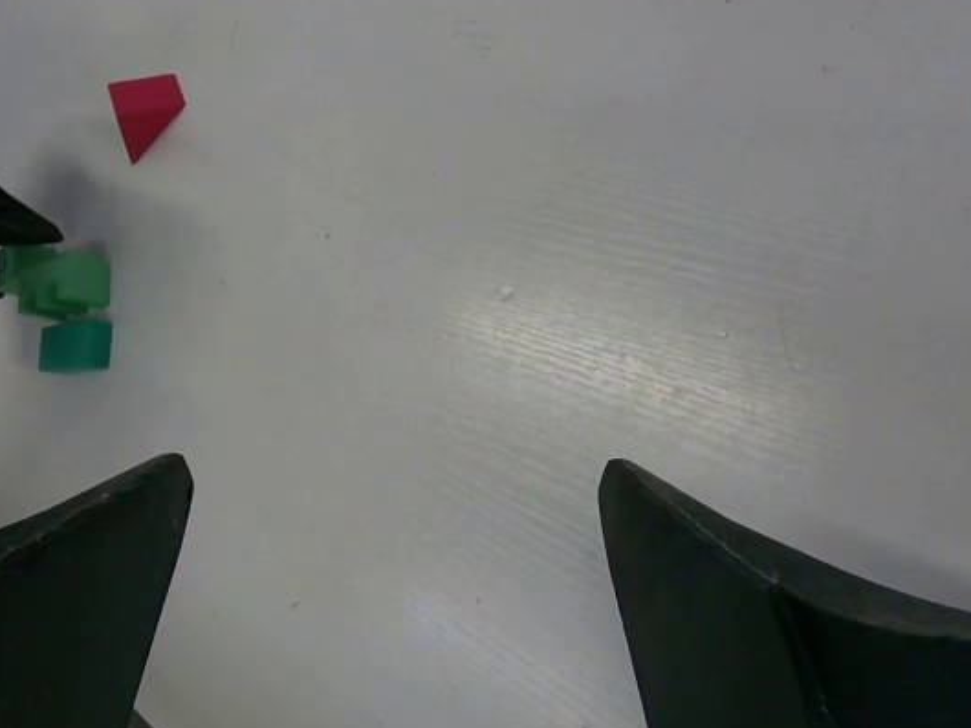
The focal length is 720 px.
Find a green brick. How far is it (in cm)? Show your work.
Pixel: (76, 345)
Opposite edges: (75, 319), (75, 371)
Size in the image = 371 − 319 = 52 px
Physical size ≈ 3.3 cm
Depth = focal length × physical size ÷ size in the image = 720 × 3.3 ÷ 52 = 45.7 cm
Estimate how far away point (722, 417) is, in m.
0.243
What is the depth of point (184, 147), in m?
0.436
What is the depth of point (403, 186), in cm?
33.5
